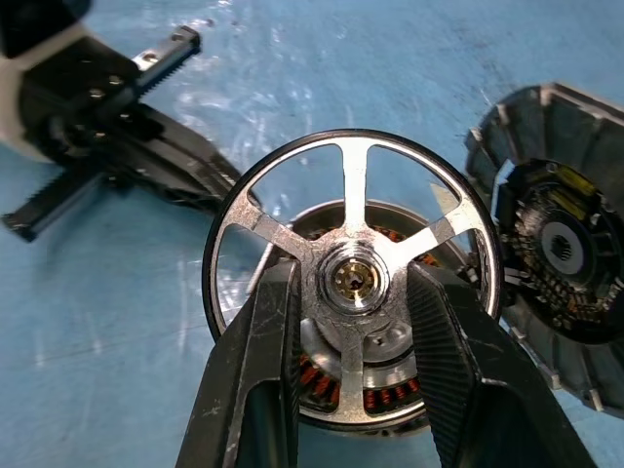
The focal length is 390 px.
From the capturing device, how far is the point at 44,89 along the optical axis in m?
0.15

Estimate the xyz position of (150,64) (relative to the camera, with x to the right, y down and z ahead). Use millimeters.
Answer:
(-70, -75, 167)

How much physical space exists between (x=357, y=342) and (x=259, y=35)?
24.7 centimetres

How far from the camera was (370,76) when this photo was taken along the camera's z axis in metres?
0.26

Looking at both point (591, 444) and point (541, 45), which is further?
point (541, 45)

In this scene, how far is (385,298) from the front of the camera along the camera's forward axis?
0.10 m

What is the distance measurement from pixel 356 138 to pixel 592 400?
0.10 m

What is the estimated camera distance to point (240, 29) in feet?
0.90

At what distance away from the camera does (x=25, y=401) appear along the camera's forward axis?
0.478ft

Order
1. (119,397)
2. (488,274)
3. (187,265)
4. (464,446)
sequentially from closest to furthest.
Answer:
(464,446) < (488,274) < (119,397) < (187,265)

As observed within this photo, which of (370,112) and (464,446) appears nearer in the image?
(464,446)

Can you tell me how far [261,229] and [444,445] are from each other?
0.06 m

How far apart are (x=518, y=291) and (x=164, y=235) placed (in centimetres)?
15.4

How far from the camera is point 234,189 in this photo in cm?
10.0

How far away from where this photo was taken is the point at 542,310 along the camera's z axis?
4.74 inches

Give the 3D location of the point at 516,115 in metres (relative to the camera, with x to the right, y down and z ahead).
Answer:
(0.054, -0.031, 0.098)

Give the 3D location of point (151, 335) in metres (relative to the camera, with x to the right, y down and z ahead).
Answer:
(-0.067, 0.043, 0.163)

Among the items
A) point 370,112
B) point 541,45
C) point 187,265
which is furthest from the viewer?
point 541,45

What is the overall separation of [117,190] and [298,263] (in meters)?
0.14

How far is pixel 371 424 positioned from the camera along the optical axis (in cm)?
10.2

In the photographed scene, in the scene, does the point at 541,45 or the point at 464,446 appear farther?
the point at 541,45

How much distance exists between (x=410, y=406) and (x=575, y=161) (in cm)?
7.5

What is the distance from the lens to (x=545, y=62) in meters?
0.28
